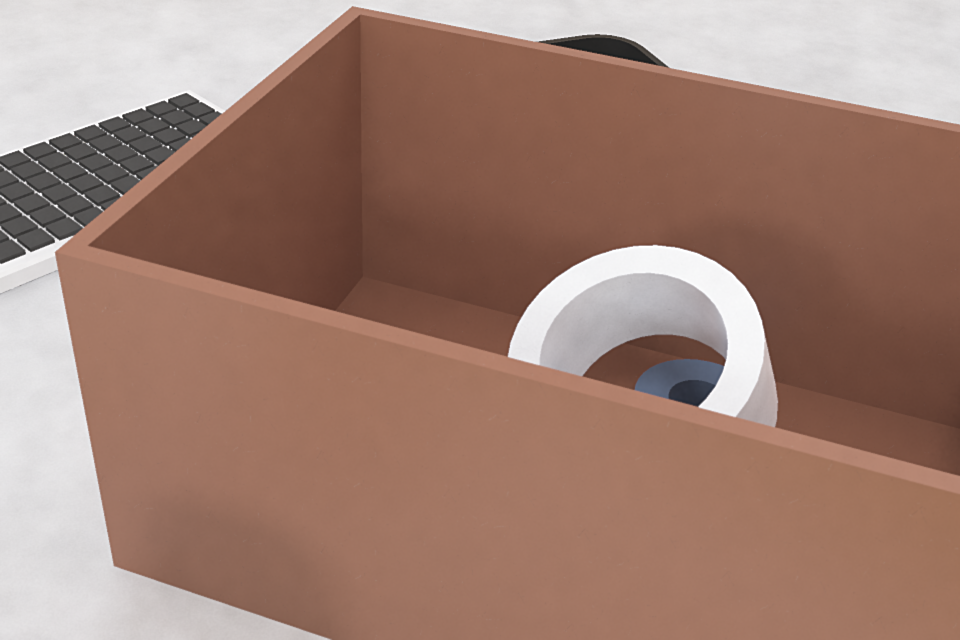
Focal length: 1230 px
**What's the distance to the spot at pixel (658, 356) from the camera position?**
The range from the camera to the spot at pixel (658, 356) is 694 millimeters.

**The spot at pixel (902, 513) to the spot at pixel (917, 141), how far?**
As the crow flies, the spot at pixel (902, 513) to the spot at pixel (917, 141) is 252 millimeters.

**Identify the one closer to the camera: the spot at pixel (245, 478) or the spot at pixel (902, 513).**
In the comparison between the spot at pixel (245, 478) and the spot at pixel (902, 513), the closer to the camera is the spot at pixel (902, 513).

**How far is the spot at pixel (917, 141) from me, looking through this camera?**
The distance from the camera to the spot at pixel (917, 141) is 578 millimeters.

